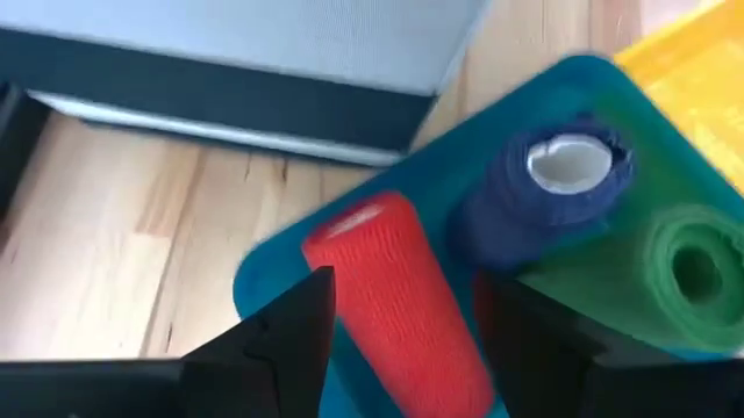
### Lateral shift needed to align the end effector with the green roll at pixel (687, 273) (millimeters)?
79 right

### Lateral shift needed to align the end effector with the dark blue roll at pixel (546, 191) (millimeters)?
38 right

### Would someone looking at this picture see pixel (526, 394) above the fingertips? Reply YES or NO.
NO

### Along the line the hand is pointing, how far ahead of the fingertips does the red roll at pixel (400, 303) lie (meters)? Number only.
0.019

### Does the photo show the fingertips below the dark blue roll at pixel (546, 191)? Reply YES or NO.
YES

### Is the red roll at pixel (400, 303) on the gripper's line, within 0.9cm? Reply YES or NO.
NO

